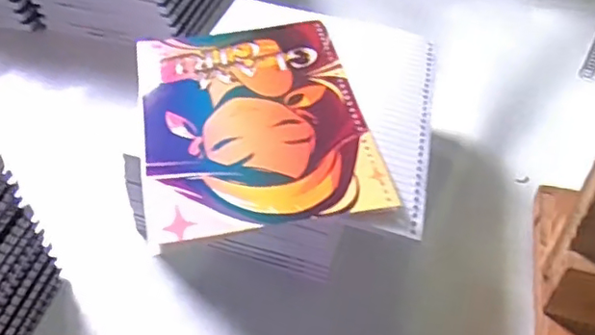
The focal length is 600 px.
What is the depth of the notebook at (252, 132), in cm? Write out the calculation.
Opposite edges: (144, 214), (394, 182)
Physical size ≈ 17.1 cm
Size in pixels = √((394 - 144)² + (214 - 182)²) = 252 px
Depth = focal length · physical size / size in pixels = 600 · 17.1 / 252 = 40.7 cm
